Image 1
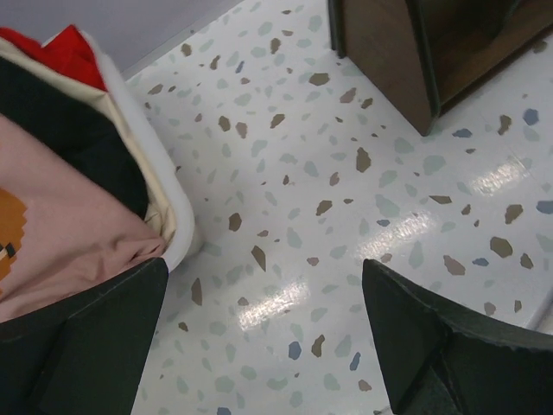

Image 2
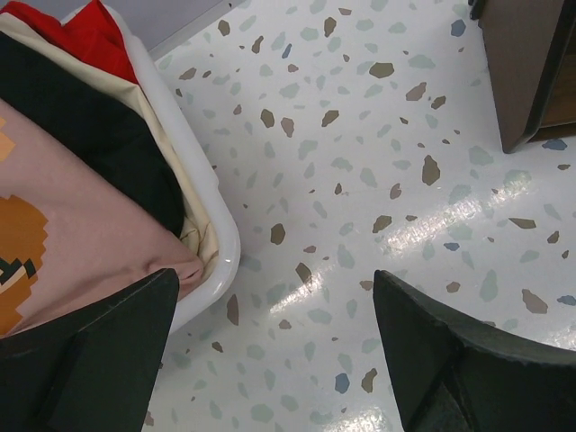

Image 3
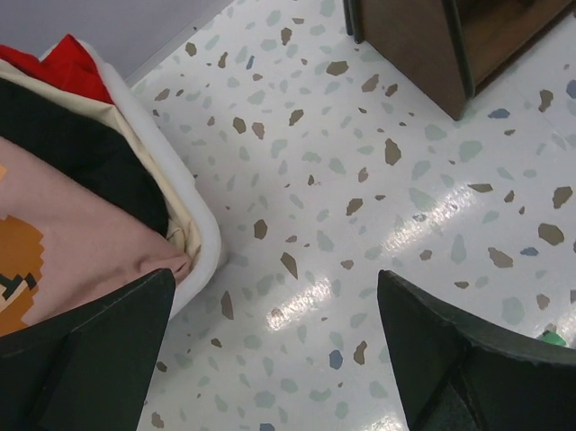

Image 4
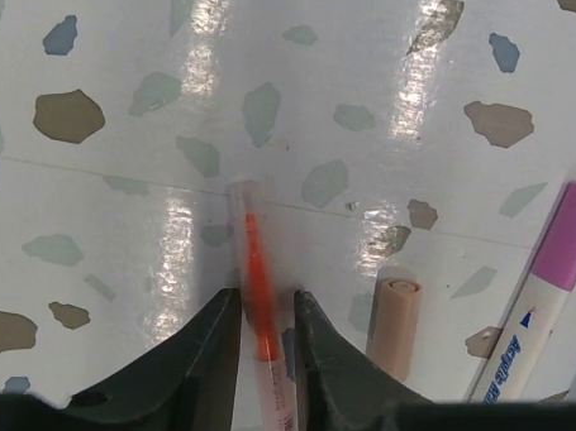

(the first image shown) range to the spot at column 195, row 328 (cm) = 33
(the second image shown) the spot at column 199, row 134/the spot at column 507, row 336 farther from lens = spot at column 199, row 134
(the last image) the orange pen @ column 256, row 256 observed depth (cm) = 15
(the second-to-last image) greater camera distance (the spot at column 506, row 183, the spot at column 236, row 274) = spot at column 236, row 274
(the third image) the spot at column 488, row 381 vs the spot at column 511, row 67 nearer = spot at column 488, row 381
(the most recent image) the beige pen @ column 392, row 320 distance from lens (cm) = 15
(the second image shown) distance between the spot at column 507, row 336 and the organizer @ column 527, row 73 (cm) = 20
